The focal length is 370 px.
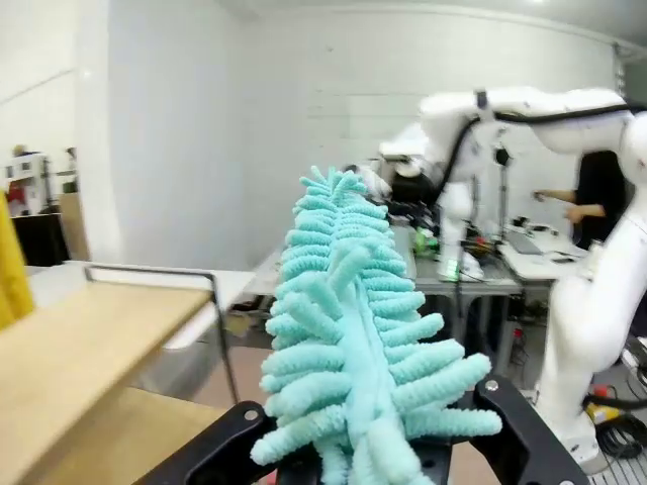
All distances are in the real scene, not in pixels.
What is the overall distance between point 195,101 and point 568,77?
3.409 metres

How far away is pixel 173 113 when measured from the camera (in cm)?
211.1

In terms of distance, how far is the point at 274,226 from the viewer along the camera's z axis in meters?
3.463

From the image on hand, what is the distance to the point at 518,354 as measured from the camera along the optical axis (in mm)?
2326

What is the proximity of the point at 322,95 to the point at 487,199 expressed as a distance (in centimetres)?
171.3

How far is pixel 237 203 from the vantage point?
320.8 cm

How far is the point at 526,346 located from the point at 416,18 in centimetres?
297.8

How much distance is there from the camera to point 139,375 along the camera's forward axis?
0.264m

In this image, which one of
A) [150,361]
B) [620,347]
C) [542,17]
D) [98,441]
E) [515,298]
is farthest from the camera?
[542,17]

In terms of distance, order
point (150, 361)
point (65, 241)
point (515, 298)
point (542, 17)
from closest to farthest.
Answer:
point (150, 361), point (515, 298), point (65, 241), point (542, 17)

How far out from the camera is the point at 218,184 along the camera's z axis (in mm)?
2847

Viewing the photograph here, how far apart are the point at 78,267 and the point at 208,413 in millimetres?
1520

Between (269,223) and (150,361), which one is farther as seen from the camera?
(269,223)

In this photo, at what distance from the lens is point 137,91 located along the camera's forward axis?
1719 mm

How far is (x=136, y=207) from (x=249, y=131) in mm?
1717

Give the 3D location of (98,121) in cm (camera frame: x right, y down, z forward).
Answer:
(-112.2, -63.0, 150.9)

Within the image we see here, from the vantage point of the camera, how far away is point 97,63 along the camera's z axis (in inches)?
55.74

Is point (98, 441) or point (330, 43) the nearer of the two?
point (98, 441)

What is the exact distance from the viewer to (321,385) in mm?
84

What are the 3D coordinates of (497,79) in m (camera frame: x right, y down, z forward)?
(1.613, -1.569, 2.889)

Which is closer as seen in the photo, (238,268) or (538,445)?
(538,445)

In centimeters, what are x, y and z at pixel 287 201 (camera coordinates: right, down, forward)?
(-33.9, -43.6, 338.8)

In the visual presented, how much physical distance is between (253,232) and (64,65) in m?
2.336
